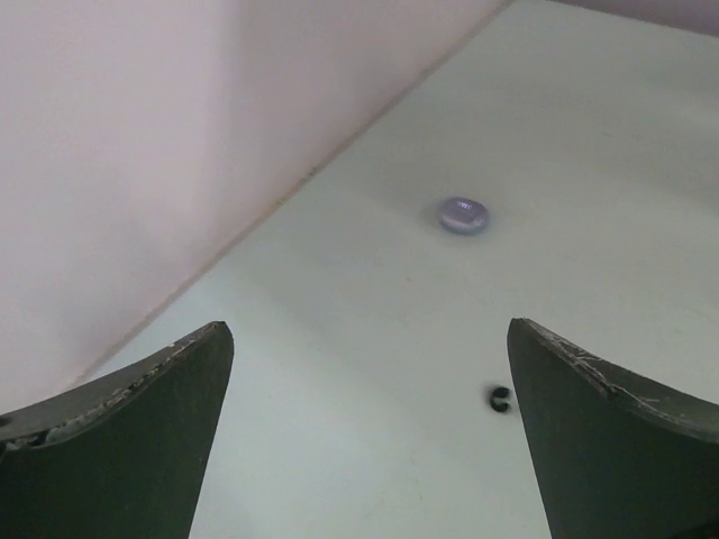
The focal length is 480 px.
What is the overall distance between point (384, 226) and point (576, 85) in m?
0.360

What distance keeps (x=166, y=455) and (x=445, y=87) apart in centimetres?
77.1

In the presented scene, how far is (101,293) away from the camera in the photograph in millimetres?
625

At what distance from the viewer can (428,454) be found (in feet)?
1.577

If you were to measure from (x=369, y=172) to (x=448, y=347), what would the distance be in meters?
0.304

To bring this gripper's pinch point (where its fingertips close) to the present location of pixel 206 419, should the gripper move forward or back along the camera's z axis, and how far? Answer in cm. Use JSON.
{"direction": "back", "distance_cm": 2.2}

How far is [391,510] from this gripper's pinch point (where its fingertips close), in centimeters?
38.0

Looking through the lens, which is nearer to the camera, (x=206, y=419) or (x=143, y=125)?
(x=206, y=419)

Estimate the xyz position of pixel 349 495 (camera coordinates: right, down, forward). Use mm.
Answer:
(-9, 225, 479)

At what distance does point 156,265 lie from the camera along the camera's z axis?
658 mm

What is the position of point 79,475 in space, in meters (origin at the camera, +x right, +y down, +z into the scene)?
(-0.043, 0.031, 0.074)

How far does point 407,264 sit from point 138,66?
0.375 meters

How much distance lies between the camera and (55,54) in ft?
1.542

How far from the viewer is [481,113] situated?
72.0cm

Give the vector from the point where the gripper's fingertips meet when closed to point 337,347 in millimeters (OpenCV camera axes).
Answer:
(-28, 73, 423)

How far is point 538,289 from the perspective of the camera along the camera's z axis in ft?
1.785

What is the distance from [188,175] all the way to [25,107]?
18.6 centimetres

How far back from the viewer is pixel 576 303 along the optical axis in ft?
1.717

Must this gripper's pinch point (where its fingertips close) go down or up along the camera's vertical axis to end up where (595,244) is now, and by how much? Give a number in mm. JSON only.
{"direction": "up", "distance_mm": 49}

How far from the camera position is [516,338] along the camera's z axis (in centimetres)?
14.1

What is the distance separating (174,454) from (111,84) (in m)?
0.519

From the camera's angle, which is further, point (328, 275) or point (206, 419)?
point (328, 275)

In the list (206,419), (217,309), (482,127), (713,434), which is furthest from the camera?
(482,127)

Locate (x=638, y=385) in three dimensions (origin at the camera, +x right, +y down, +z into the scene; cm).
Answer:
(5.3, 2.2, 9.0)

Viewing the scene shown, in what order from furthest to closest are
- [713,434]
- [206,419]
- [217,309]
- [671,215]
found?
1. [217,309]
2. [671,215]
3. [206,419]
4. [713,434]

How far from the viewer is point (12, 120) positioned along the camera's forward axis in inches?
18.69

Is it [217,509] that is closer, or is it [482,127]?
[217,509]
